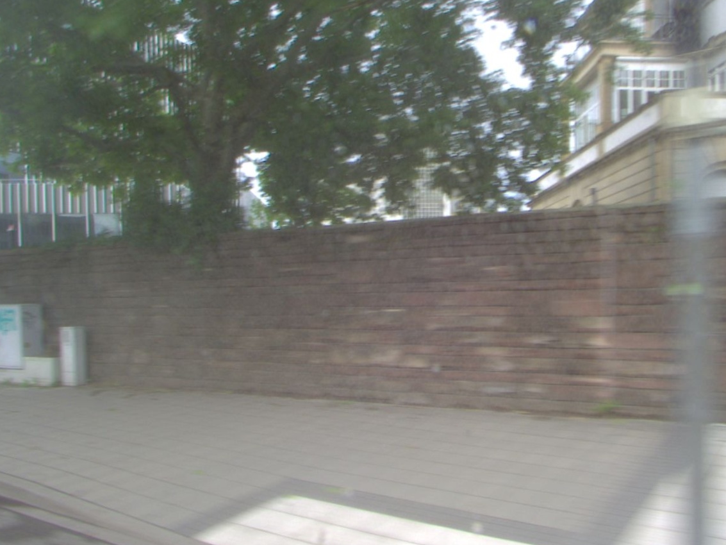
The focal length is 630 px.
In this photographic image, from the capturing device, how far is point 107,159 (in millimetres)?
15217

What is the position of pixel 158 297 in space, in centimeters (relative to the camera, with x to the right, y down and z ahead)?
(-322, 39, 1032)

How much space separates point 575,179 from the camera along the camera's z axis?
25.1m

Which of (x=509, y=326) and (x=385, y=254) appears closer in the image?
(x=509, y=326)

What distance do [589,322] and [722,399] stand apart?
3.91 metres

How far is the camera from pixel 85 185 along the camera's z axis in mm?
19536

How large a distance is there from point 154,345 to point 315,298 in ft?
10.6

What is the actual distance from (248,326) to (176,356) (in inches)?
60.4

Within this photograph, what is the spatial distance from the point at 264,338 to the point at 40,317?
4931mm

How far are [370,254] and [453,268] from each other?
1207 mm

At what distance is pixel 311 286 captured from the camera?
880 centimetres

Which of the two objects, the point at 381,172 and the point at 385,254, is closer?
the point at 385,254

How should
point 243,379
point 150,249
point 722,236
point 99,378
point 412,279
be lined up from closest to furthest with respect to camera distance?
point 722,236
point 412,279
point 243,379
point 150,249
point 99,378

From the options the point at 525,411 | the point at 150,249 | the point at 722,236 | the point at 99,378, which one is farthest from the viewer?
the point at 99,378

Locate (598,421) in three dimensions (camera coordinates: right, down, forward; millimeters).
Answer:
(2552, 1549, 6561)

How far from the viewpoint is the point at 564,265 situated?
7.02 m

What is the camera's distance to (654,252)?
21.5 ft

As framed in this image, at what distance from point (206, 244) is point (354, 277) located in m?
2.49

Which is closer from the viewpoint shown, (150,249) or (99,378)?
(150,249)

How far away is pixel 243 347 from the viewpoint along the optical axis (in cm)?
942

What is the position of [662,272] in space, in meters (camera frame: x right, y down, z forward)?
(3.22, 0.00, 6.51)

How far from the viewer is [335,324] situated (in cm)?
856

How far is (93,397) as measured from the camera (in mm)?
9428
